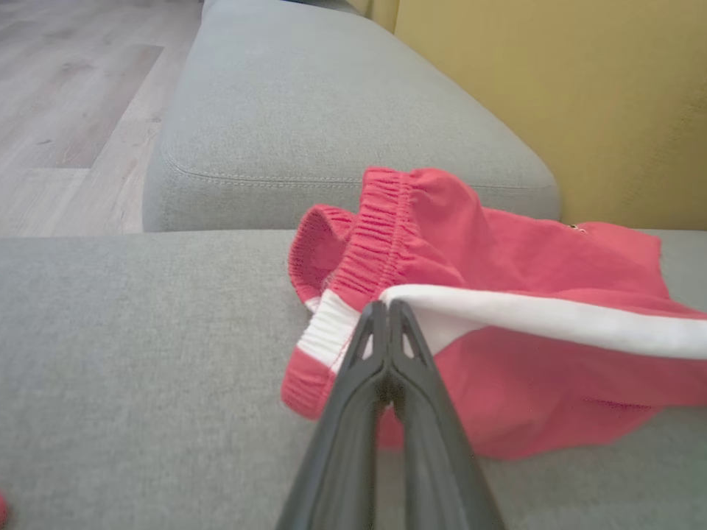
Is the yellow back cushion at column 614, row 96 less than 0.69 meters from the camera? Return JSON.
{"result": true}
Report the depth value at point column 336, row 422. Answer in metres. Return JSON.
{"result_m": 0.065}
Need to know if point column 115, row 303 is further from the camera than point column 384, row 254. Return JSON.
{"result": true}
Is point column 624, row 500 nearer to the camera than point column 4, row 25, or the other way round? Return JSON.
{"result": "point column 624, row 500"}
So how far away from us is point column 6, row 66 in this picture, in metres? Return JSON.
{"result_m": 1.397}
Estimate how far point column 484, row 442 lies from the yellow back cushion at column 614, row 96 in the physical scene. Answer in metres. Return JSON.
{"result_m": 0.551}
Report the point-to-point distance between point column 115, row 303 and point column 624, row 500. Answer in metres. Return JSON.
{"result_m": 0.259}
